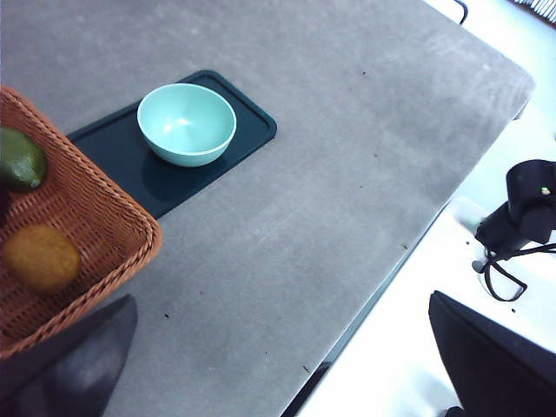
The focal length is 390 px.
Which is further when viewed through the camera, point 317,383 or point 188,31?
point 188,31

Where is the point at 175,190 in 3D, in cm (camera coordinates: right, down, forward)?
(-13.9, -2.3, 50.0)

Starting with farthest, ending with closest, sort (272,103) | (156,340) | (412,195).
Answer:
(272,103) → (412,195) → (156,340)

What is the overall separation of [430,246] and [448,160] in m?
0.19

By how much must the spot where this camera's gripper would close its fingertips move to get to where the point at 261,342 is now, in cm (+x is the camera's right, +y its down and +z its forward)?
(-2.6, 11.5, 30.3)

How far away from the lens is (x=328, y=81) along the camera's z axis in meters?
0.70

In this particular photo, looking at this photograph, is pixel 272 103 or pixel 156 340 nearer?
pixel 156 340

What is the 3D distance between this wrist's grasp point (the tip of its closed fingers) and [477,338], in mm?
53

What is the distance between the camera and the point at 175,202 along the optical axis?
19.31 inches

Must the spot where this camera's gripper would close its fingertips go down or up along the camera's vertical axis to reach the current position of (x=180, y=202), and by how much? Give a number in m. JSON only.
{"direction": "up", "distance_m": 0.037}

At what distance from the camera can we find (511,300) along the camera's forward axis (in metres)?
0.53

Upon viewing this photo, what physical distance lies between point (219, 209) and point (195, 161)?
0.223ft

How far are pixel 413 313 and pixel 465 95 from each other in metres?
0.49

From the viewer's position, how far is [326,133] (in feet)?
2.06

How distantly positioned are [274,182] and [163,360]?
266mm

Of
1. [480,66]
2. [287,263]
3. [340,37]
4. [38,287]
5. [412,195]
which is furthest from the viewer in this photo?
[480,66]

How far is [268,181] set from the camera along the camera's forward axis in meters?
0.55

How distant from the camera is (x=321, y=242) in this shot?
1.682ft

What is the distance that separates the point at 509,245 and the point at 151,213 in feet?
1.53

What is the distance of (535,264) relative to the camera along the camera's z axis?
1.875ft

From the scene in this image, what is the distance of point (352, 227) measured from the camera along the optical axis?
53.8cm

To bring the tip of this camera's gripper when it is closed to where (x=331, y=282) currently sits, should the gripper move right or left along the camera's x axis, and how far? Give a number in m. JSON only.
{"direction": "right", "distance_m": 0.057}

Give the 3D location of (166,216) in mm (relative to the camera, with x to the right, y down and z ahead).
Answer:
(-145, 10, 483)

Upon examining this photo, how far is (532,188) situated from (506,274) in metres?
0.14

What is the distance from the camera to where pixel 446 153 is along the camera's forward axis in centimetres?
66.8

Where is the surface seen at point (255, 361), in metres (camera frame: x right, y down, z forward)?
(-0.030, 0.161, 0.414)

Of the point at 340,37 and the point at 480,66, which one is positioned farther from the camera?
the point at 480,66
